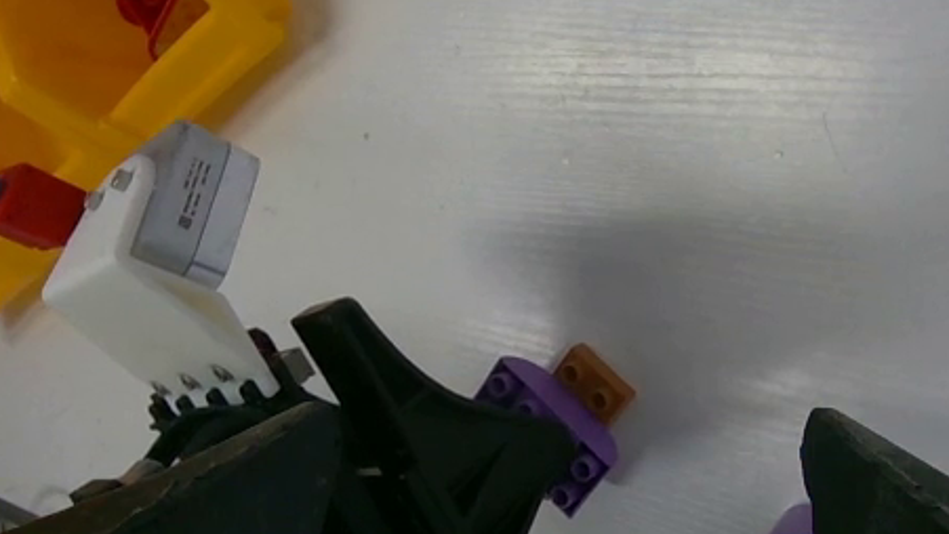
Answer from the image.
left/right shift for the yellow tray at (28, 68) - Left by 0.259 metres.
end effector to the yellow tray axial - 0.250 metres.
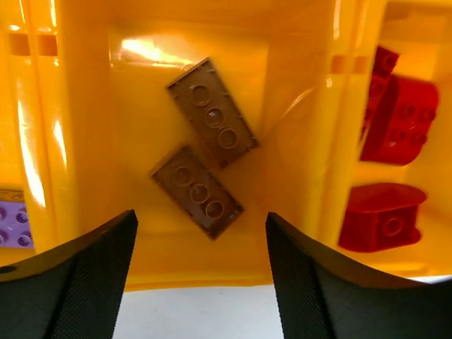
left/right shift for the yellow tray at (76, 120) - Left by 0.050 metres.
end effector to the purple-and-orange lego at (0, 217) axial - 0.011 metres.
